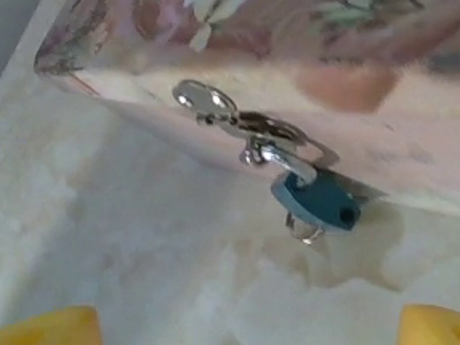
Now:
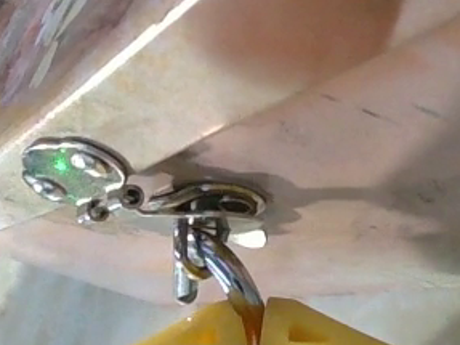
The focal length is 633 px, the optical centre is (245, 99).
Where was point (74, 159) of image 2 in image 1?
moved
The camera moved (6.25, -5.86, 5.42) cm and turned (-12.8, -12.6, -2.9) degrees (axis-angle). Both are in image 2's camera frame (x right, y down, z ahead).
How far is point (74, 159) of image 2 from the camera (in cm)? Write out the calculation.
In image 1: it moved, so can't triangulate
Depth ~ 8.5 cm
